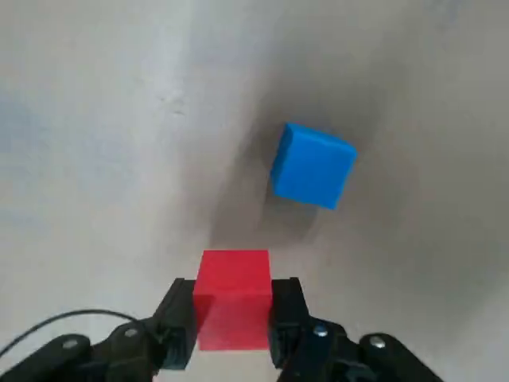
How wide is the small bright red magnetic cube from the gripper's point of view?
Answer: 3.1 centimeters.
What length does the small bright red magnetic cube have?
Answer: 4.4 centimeters.
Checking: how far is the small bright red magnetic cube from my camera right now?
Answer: 12.4 centimeters.
